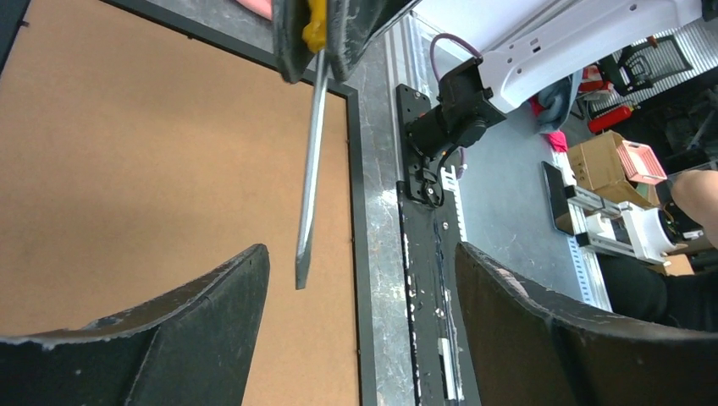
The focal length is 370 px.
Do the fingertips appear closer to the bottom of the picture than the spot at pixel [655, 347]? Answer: No.
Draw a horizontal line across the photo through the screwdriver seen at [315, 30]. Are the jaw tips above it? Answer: No.
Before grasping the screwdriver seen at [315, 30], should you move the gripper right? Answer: no
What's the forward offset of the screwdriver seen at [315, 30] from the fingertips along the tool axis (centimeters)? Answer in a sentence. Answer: The axial distance from the jaws to the screwdriver seen at [315, 30] is 5.6 centimeters.
